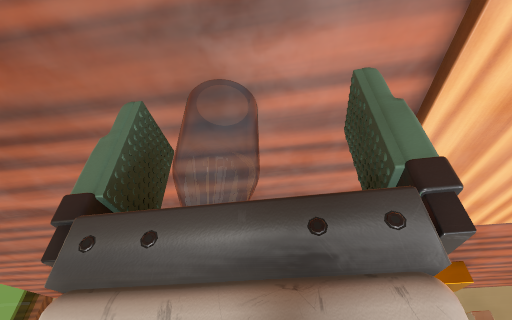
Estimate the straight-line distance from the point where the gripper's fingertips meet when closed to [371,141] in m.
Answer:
0.059

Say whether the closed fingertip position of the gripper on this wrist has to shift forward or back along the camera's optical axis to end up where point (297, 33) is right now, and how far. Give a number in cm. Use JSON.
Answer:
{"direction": "forward", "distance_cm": 6.3}

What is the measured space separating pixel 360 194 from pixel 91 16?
212mm

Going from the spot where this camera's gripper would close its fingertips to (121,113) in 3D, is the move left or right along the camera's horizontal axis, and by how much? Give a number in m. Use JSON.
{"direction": "left", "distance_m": 0.057}

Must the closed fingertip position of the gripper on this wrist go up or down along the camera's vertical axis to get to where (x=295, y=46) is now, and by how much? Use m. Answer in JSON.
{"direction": "up", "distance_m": 0.066}

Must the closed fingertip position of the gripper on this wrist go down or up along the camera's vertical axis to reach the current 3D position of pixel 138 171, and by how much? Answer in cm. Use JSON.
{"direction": "down", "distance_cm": 2.7}

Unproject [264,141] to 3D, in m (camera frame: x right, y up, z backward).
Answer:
(0.009, 0.020, -0.284)

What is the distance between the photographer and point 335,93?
23.6cm

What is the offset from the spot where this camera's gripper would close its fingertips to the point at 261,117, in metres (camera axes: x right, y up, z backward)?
(0.009, 0.021, -0.127)

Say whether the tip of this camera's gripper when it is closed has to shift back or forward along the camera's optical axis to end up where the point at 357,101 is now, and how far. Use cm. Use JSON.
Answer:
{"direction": "back", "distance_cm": 2.3}

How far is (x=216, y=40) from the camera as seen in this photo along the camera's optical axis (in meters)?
0.196

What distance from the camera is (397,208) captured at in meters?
0.062

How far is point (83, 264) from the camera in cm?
6.6

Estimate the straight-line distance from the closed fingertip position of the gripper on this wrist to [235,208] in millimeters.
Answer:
70

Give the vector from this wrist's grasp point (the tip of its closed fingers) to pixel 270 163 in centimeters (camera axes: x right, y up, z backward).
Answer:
(2.1, -2.6, -18.6)

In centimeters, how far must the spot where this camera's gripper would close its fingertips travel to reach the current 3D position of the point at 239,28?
9.6

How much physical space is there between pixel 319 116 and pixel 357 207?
0.205 meters

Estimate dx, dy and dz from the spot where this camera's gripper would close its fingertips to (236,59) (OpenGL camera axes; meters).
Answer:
(-0.013, 0.059, -0.078)

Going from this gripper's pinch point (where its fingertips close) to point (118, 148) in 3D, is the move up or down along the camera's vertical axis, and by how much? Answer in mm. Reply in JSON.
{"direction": "down", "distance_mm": 17}

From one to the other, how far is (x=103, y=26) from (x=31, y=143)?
0.180 metres
